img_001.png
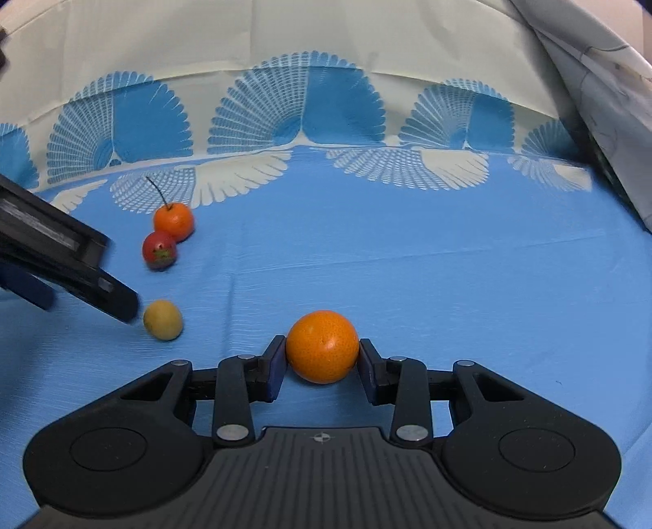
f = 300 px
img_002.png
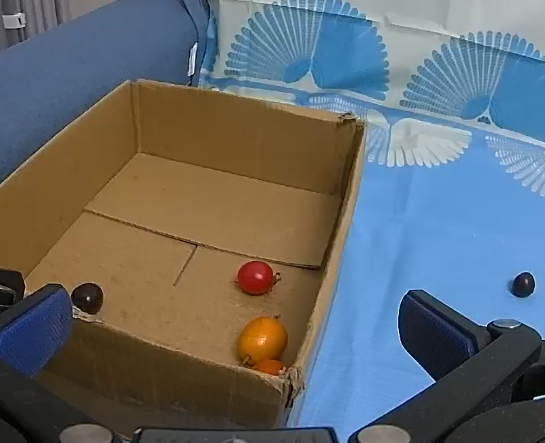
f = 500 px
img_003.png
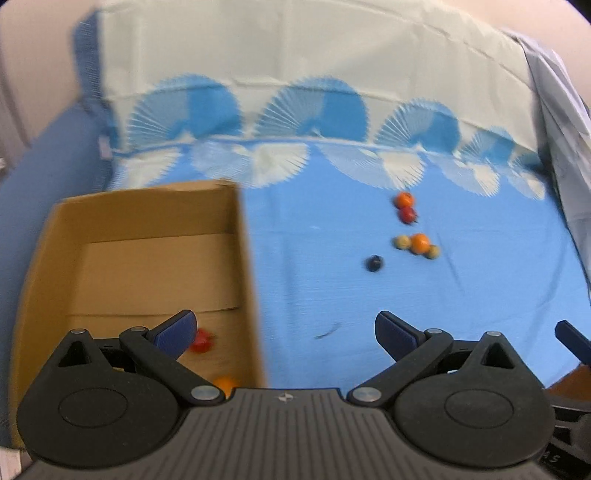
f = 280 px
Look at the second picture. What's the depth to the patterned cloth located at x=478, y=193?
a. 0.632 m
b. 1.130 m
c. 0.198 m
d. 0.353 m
a
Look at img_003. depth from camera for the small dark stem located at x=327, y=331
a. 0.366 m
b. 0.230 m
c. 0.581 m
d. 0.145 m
a
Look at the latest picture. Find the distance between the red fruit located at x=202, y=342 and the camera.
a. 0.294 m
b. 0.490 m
a
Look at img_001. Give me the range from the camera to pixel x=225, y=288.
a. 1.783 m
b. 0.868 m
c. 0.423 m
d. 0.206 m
d
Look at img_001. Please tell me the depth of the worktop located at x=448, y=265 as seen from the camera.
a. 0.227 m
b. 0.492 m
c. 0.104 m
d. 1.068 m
a
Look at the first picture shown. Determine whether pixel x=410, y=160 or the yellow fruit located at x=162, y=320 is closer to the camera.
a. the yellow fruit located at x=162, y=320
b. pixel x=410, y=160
a
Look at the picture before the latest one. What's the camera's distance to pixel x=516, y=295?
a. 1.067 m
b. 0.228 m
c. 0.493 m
c
